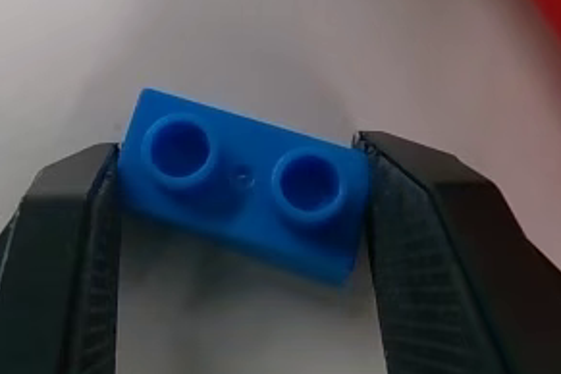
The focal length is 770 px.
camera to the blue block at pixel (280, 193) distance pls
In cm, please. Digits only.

9

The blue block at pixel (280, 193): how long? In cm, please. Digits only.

3

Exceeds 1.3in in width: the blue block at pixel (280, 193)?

No

